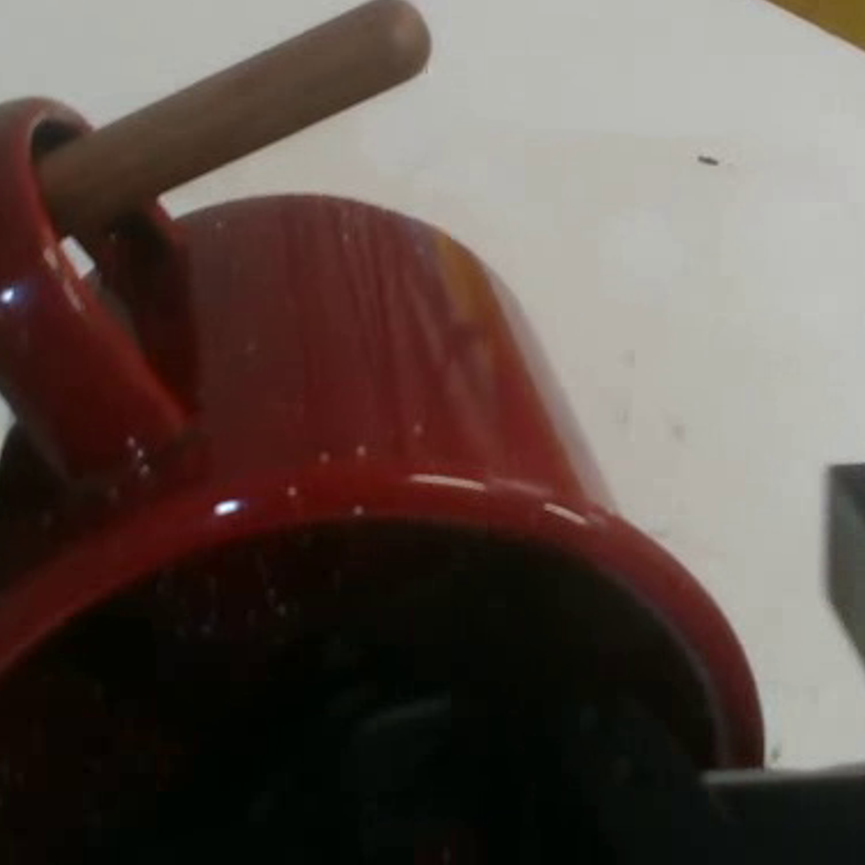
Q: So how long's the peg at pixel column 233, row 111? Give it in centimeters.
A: 4.5 centimeters end to end.
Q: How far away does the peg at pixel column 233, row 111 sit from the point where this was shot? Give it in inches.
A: Somewhere near 5.9 inches.
